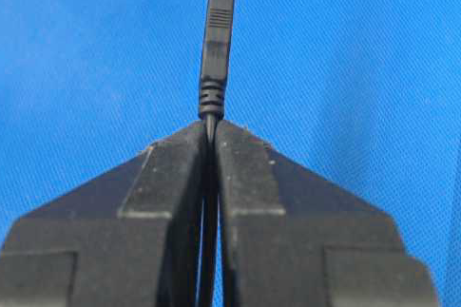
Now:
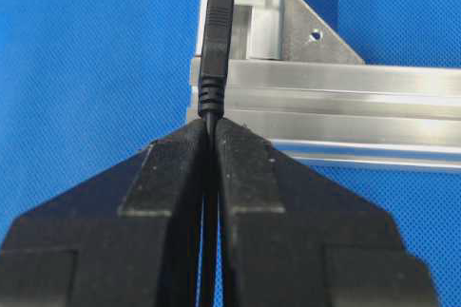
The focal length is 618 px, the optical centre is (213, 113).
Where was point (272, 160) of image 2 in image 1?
on the gripper
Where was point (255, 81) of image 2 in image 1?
out of view
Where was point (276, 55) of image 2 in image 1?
out of view
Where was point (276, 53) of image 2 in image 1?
out of view
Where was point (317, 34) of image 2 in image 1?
out of view
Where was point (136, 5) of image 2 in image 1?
out of view
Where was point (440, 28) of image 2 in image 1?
out of view
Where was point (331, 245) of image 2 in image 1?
on the gripper
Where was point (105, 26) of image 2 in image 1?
out of view
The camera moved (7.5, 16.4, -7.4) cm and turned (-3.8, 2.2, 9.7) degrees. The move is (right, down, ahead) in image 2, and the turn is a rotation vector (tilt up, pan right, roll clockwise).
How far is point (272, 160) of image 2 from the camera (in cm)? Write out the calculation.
Match in image 1: it moves with the camera, so can't triangulate
Depth ≈ 11.1 cm
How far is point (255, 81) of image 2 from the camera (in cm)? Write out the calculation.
Match in image 1: out of view, so can't triangulate
Depth ≈ 21.2 cm
